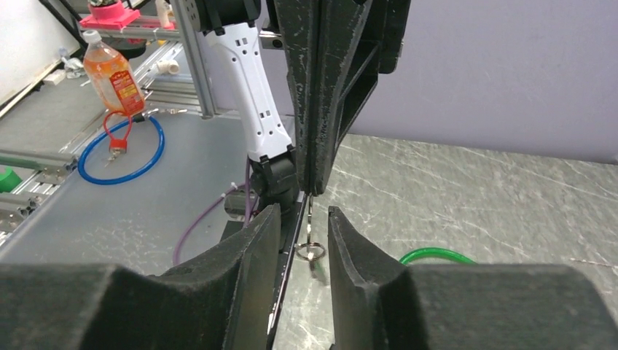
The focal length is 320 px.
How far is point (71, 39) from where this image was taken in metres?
2.726

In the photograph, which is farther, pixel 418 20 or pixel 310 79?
pixel 418 20

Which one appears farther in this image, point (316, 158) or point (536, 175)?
point (536, 175)

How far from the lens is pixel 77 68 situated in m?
2.520

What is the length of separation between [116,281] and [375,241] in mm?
563

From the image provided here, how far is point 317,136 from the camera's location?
5.11 inches

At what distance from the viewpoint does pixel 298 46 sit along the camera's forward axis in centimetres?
12.3

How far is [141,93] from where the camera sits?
31.38 inches

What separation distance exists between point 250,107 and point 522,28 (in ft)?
1.754

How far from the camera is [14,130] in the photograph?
2.069 m

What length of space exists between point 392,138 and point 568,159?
1.347ft

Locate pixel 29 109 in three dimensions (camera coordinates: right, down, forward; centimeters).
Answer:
(-203.5, -45.5, 223.1)

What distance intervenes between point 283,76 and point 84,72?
2579mm

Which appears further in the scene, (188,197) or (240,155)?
(240,155)

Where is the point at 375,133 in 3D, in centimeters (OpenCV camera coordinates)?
(15.7, -10.2, 81.6)

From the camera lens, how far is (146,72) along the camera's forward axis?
982 mm

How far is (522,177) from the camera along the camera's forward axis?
0.689 m
